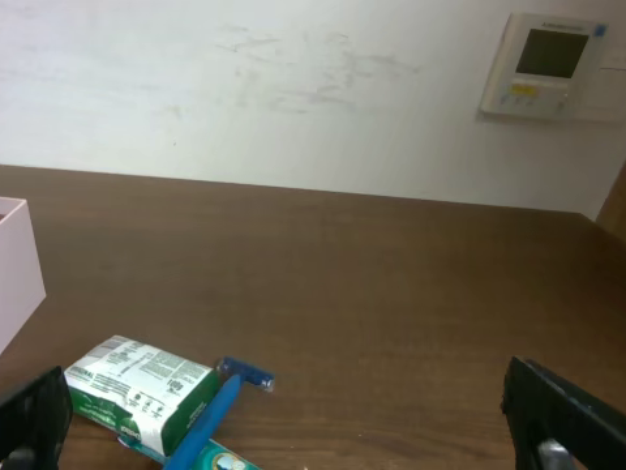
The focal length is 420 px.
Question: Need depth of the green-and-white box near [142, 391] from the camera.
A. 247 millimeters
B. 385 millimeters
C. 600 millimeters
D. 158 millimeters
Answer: A

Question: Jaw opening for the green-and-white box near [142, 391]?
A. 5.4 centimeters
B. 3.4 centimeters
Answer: A

